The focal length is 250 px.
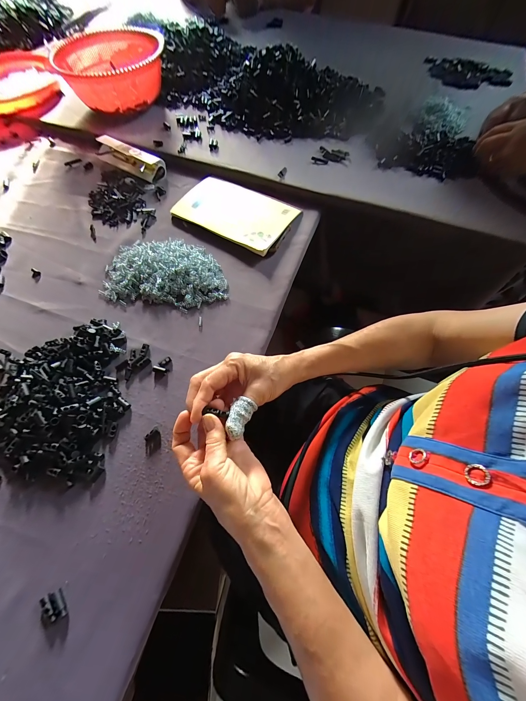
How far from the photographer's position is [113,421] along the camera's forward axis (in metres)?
0.32

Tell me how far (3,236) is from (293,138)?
2.015ft

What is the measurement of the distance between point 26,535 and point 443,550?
40.4 centimetres

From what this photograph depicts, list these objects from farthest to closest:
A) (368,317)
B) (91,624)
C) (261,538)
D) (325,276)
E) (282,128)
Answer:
(368,317) → (325,276) → (282,128) → (91,624) → (261,538)

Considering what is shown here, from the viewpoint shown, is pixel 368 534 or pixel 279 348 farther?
pixel 279 348

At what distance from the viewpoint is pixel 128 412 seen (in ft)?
1.08

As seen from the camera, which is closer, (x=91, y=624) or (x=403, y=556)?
(x=403, y=556)

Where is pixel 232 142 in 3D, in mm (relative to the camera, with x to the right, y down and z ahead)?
(-68, -460, 554)

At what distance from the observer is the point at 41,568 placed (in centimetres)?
26.4

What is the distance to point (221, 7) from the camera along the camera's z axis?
2.904 feet

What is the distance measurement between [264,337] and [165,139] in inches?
20.90

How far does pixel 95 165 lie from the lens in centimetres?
55.0

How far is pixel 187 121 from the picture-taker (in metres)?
0.59

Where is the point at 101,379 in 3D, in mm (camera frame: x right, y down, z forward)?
(-221, 40, 340)

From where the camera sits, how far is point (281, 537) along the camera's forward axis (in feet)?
0.73

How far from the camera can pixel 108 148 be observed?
519 millimetres

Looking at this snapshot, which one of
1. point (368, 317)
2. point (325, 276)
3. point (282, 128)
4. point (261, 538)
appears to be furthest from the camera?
point (368, 317)

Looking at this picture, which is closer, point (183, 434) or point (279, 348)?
point (183, 434)

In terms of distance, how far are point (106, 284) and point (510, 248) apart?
2.261ft

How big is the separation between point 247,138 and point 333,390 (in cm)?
58.7

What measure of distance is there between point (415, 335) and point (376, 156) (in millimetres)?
448

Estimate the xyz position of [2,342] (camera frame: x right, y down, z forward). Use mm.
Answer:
(-388, -12, 371)

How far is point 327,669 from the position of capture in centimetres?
19.5
